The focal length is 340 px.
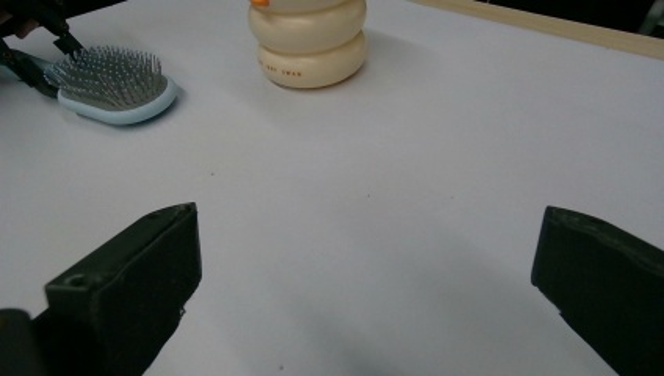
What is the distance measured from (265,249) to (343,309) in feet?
0.19

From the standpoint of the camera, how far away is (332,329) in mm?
163

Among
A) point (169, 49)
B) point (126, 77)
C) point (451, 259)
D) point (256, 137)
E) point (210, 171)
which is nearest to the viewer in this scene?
point (451, 259)

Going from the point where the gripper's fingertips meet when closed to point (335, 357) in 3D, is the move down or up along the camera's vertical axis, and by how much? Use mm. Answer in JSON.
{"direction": "down", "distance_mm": 71}

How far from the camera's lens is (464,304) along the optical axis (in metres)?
0.17

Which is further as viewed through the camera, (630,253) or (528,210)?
(528,210)

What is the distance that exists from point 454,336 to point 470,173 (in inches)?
4.25

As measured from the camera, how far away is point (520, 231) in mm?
189

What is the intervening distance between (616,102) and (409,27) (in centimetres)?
21.0

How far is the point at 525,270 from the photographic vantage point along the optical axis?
6.83 inches

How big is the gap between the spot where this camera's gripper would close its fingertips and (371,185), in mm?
112

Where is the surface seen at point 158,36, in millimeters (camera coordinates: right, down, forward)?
(-217, -190, 424)

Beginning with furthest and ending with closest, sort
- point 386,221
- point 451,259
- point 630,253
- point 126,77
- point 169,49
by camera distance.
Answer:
point 169,49
point 126,77
point 386,221
point 451,259
point 630,253

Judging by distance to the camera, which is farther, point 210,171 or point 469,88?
point 469,88

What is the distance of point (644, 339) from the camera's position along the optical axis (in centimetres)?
6.5

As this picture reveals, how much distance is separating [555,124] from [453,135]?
0.244ft

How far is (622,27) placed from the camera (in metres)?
1.22

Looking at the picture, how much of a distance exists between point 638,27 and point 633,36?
3.960ft

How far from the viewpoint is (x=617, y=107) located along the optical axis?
25.3 cm

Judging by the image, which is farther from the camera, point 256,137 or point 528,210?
point 256,137

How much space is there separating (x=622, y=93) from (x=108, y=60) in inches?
17.52

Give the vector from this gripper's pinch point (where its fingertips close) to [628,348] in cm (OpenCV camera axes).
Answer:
(5.1, 2.6, -4.5)

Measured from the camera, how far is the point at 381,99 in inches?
11.34

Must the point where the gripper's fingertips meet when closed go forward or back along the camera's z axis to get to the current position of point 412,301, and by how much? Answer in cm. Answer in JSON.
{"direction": "forward", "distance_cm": 5.6}

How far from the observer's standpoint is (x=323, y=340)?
16.0 cm

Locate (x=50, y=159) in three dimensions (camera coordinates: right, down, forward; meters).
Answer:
(-0.229, -0.024, 0.276)

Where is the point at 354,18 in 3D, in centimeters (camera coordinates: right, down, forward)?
(1.9, -13.6, 27.2)
